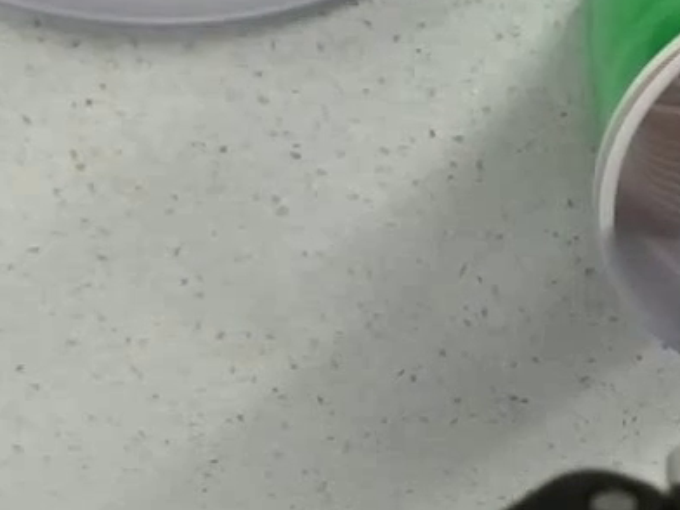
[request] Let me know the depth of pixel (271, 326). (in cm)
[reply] It's 43.0 cm away.
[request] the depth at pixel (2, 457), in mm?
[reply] I'd estimate 457 mm.
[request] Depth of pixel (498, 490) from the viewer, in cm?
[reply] I'd estimate 46.8 cm.
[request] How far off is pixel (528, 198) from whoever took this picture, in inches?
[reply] It's roughly 16.0 in from the lens.
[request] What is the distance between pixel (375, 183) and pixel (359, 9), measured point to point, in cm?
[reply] Roughly 5.6 cm in a straight line.
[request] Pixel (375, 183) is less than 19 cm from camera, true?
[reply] no
